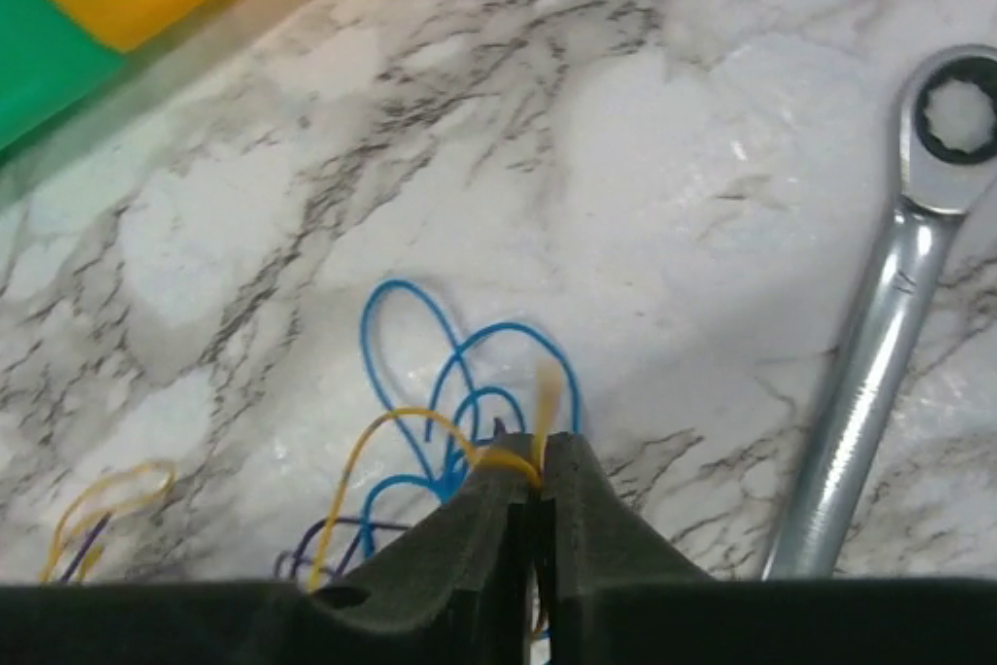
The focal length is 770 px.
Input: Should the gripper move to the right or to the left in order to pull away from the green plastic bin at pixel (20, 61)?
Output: right
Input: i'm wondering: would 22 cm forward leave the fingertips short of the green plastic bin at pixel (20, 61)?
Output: no
